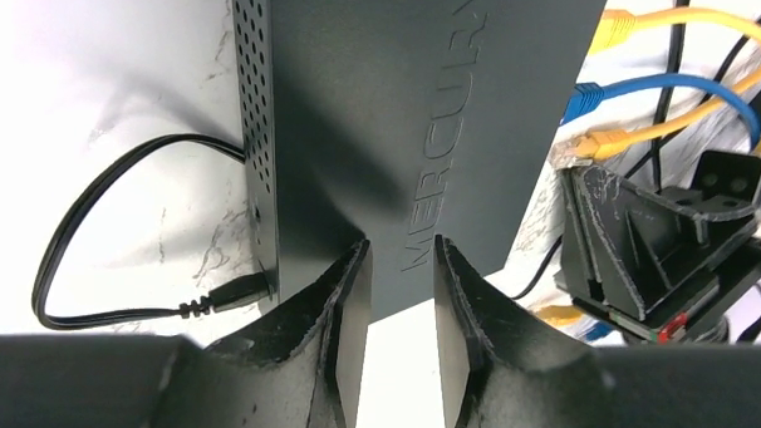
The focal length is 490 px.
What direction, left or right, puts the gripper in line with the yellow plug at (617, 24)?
right
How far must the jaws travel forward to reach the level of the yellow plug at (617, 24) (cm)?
approx. 6.6 cm
